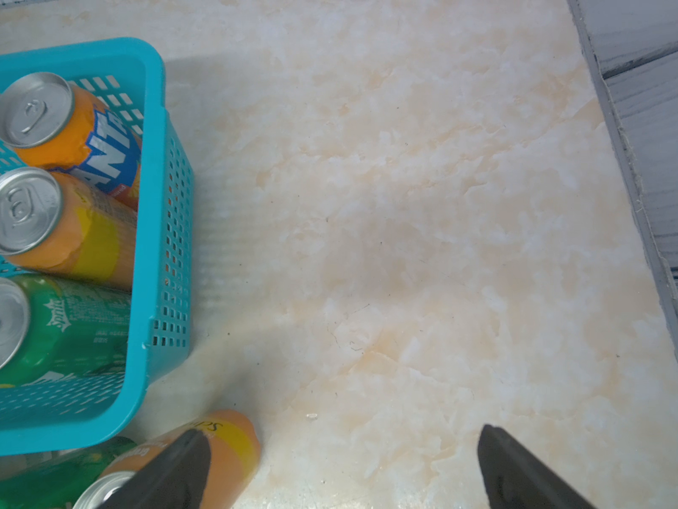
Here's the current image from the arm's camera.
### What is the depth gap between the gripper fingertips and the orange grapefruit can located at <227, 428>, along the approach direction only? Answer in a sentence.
For the fingertips to be even with the orange grapefruit can located at <227, 428>, the arm must advance 78 millimeters.

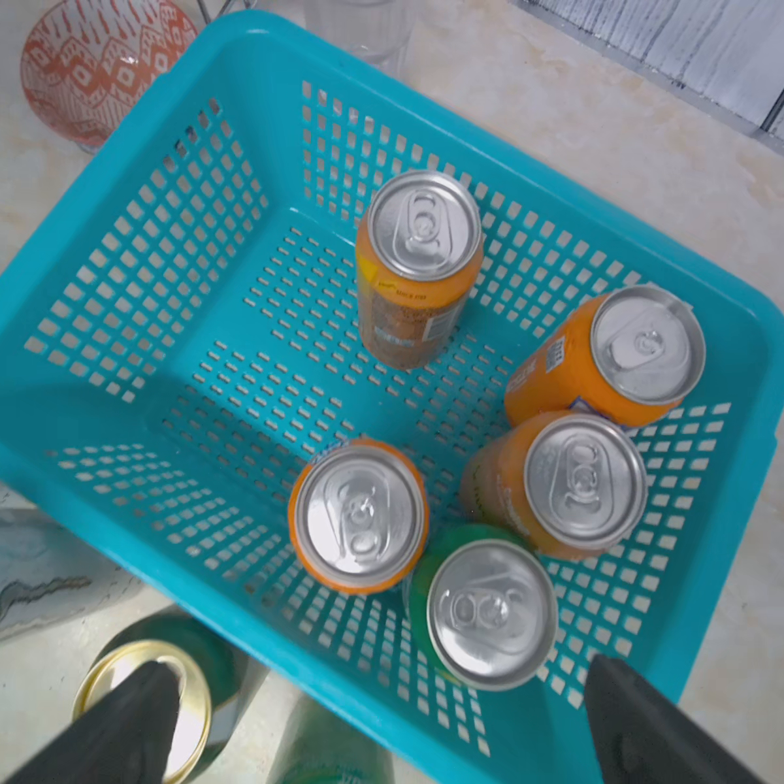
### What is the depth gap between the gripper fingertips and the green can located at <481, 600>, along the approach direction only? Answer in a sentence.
For the fingertips to be even with the green can located at <481, 600>, the arm must advance 69 millimeters.

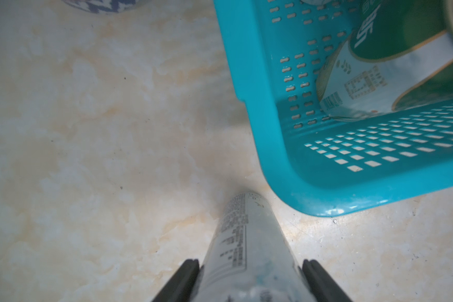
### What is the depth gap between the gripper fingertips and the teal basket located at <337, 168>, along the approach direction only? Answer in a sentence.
For the fingertips to be even with the teal basket located at <337, 168>, the arm must advance 33 millimeters.

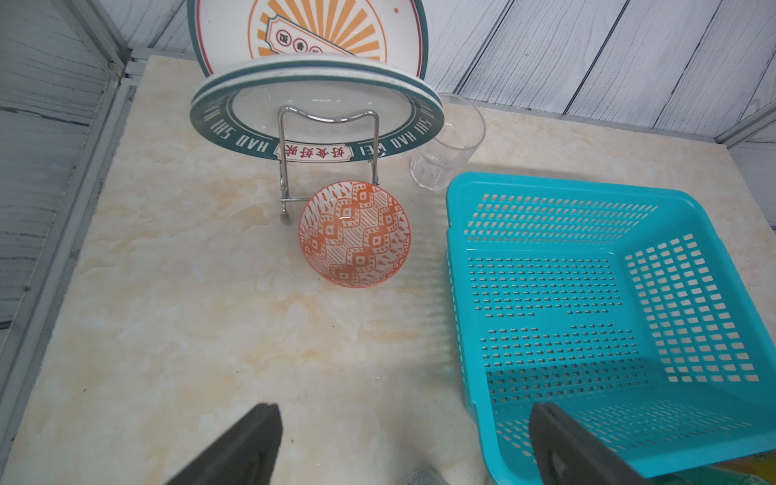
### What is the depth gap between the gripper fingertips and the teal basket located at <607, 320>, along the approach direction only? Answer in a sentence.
For the fingertips to be even with the teal basket located at <607, 320>, the arm must advance 234 millimeters.

